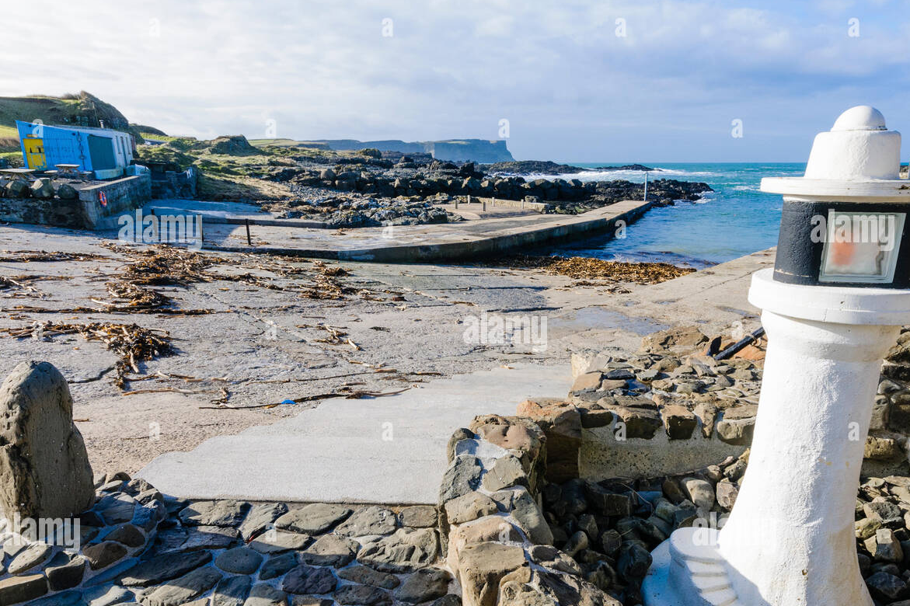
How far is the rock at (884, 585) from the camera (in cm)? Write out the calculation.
Edges: (867, 587), (907, 587)
Real size ≈ 19.8 cm
Size in the image = 907 - 867 = 40 px
Focal length ≈ 630 px
Depth = focal length * real size / size in the image = 630 * 19.8 / 40 = 311.9 cm
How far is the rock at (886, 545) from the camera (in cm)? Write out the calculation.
Edges: (864, 544), (900, 544)
Real size ≈ 19.5 cm
Size in the image = 900 - 864 = 36 px
Depth = focal length * real size / size in the image = 630 * 19.5 / 36 = 341.2 cm
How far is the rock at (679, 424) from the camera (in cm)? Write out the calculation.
Edges: (663, 422), (697, 422)
Real size ≈ 22.5 cm
Size in the image = 697 - 663 = 34 px
Depth = focal length * real size / size in the image = 630 * 22.5 / 34 = 416.9 cm
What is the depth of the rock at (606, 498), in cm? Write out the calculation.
Edges: (586, 494), (632, 510)
Real size ≈ 30.3 cm
Size in the image = sqrt((632 - 586)^2 + (510 - 494)^2) = 49 px
Depth = focal length * real size / size in the image = 630 * 30.3 / 49 = 389.6 cm
